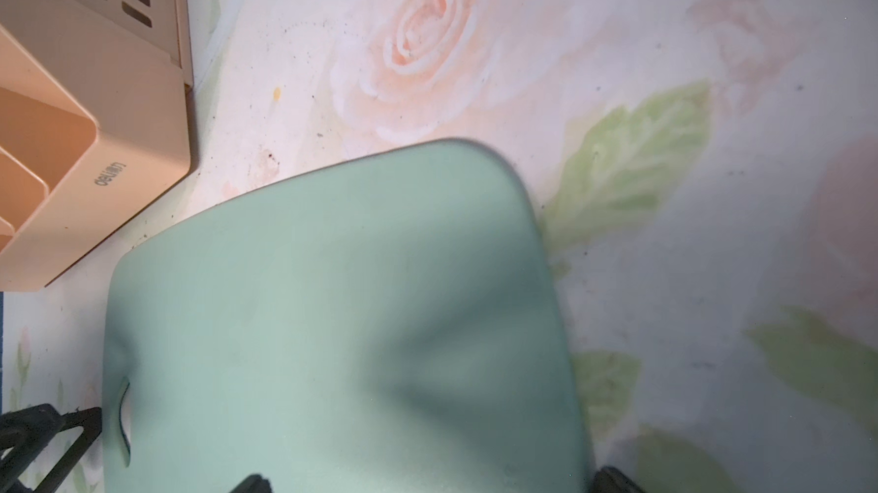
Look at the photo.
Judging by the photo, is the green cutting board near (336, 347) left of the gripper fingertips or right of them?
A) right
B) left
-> B
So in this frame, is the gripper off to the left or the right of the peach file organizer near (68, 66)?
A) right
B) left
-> A
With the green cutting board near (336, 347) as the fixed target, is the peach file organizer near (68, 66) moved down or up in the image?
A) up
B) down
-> B
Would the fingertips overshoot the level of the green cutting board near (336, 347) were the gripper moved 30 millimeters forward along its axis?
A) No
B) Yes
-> A
